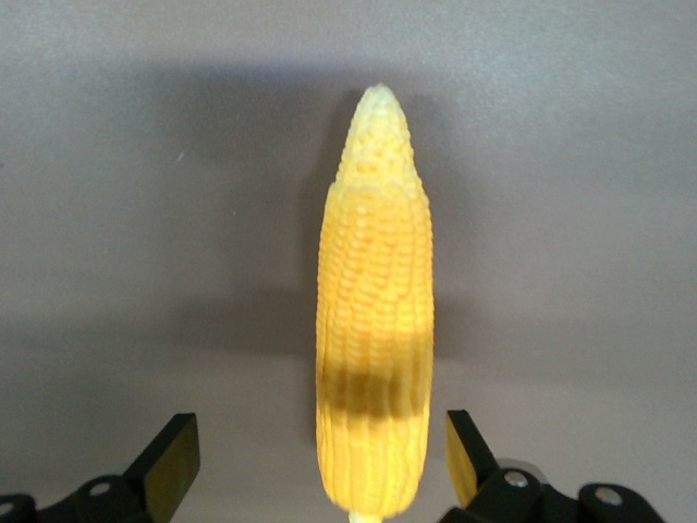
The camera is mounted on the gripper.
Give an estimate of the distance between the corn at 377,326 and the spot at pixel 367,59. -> 0.100 m
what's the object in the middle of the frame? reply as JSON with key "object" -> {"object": "ear of corn"}
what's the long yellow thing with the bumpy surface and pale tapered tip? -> a corn cob
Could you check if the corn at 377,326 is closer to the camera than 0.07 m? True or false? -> false
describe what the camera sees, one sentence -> A husked yellow ear of corn stands out against a plain grey surface, with shadows across it and two black gripper fingers with yellowish inner pads reaching in from the bottom corners.
